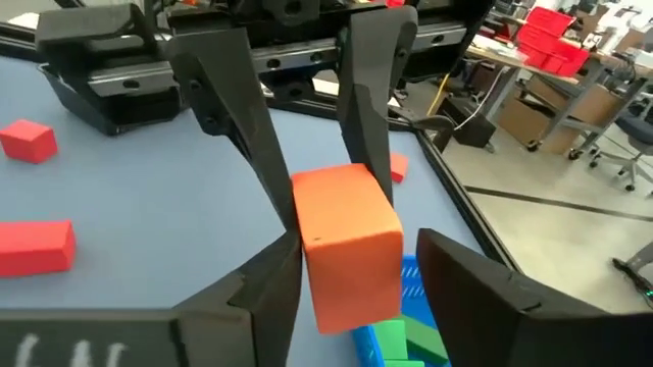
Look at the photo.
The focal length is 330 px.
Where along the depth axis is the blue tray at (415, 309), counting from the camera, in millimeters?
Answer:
Roughly 324 mm
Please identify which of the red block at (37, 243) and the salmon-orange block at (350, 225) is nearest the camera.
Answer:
The salmon-orange block
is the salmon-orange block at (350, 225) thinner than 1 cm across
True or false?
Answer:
False
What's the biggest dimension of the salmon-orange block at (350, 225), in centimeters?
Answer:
Roughly 5.5 cm
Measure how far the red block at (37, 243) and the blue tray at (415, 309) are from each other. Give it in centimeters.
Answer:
Roughly 32.2 cm
